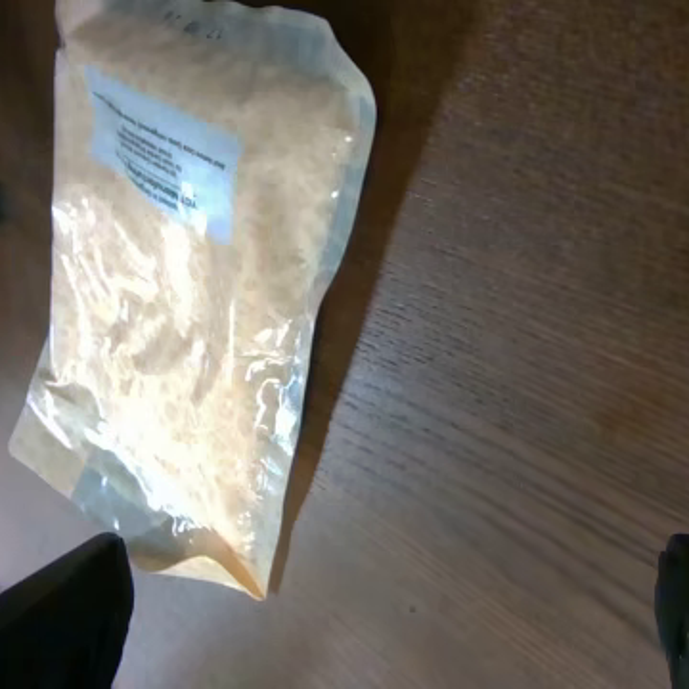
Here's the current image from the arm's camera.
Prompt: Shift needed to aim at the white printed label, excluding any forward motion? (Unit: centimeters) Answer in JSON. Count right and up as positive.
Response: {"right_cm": -6.5, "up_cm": 4.5}

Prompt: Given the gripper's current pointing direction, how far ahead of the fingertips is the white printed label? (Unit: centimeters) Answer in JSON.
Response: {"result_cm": 12.5}

